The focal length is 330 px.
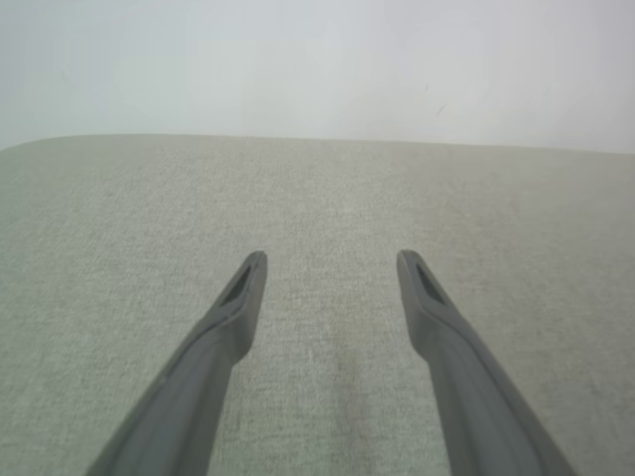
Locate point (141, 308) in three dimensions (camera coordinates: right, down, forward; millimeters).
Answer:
(-96, 39, 178)

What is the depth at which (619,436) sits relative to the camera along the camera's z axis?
138 mm

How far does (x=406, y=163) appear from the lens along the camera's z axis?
0.336 m

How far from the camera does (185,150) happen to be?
13.59 inches

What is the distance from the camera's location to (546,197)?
0.290 m

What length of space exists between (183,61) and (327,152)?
0.992 feet

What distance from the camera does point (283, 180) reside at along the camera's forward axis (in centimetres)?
29.3

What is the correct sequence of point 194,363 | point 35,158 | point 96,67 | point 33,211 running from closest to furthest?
1. point 194,363
2. point 33,211
3. point 35,158
4. point 96,67

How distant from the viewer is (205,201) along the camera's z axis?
260 mm

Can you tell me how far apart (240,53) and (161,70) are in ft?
0.396

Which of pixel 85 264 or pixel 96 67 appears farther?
pixel 96 67

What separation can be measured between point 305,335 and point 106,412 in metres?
0.095

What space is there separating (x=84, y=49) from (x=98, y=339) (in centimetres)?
49.2

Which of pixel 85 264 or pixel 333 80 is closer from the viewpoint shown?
pixel 85 264

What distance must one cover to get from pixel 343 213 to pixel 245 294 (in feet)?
0.565

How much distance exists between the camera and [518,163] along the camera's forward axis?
356 mm

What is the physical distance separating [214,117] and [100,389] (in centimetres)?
47.8

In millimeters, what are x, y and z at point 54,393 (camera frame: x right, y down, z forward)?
(-120, 71, 144)

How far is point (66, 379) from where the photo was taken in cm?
14.9

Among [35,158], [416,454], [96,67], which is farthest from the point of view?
[96,67]

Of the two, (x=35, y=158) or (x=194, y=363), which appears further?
(x=35, y=158)

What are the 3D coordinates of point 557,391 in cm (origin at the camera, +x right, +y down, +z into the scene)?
(12.1, 7.8, 15.2)

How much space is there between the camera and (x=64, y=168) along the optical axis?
308 millimetres
